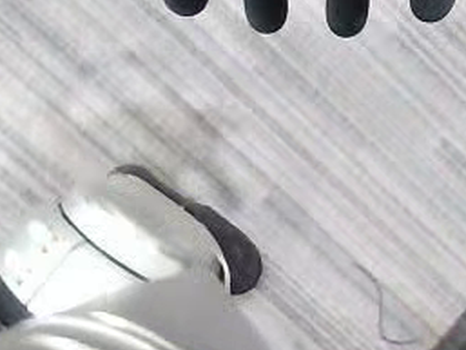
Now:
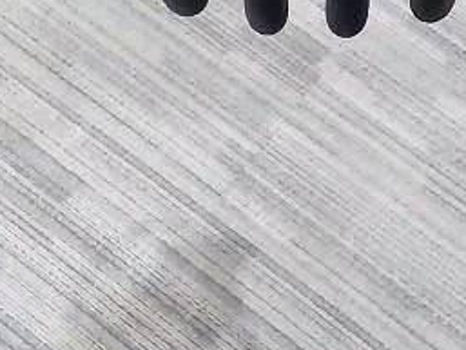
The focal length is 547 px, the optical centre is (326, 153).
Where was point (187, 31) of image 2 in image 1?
out of view
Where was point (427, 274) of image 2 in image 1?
[379, 115]
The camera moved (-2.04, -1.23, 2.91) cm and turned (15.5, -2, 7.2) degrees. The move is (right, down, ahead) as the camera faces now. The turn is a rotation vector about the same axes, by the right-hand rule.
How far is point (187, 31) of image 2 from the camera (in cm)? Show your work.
Same point in image 1: out of view, so can't triangulate
Depth ≈ 63.2 cm
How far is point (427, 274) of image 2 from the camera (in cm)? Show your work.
Same point in image 1: (379, 115)
Lens distortion: small
Corrected for the turn = (379, 115) rotated by (-15.5, 2, -7.2) degrees = (404, 257)
Disparity in x = 404 − 427 = -23 px
Pixels from centre = 404 − 326 = 78 px
Depth = (focal length × move right − pixels from centre × move ahead) / disparity = (547 × (-2.04) − 78 × 2.91) / (-23) = (-1115.88 − 226.98) / (-23) = -1342.86 / (-23) = 58.4 cm
